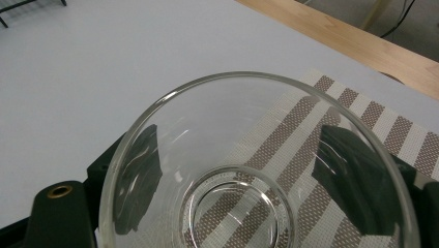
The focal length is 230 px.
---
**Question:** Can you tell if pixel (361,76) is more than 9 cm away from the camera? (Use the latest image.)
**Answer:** yes

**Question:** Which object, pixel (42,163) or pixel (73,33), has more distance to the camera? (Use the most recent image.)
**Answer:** pixel (73,33)

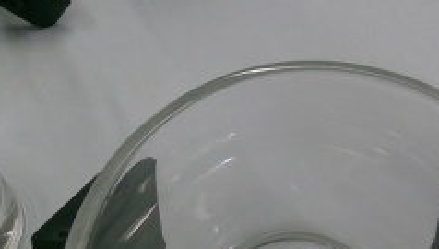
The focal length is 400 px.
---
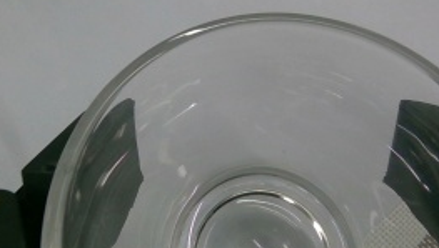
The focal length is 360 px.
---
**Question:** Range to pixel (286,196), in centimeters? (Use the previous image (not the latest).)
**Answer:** 14.7 cm

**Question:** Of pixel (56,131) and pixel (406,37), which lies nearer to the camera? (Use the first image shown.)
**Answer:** pixel (56,131)

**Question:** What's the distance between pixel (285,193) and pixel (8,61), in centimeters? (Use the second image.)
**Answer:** 16.6 cm

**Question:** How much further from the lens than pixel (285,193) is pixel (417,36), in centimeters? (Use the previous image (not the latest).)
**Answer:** 6.7 cm

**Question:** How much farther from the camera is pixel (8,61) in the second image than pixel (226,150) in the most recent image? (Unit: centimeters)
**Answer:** 7.8 cm

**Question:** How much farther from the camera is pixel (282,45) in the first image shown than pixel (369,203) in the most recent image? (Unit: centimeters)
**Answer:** 9.4 cm

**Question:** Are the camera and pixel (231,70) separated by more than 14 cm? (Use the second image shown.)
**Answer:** yes

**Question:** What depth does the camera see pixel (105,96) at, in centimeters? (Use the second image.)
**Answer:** 20.5 cm

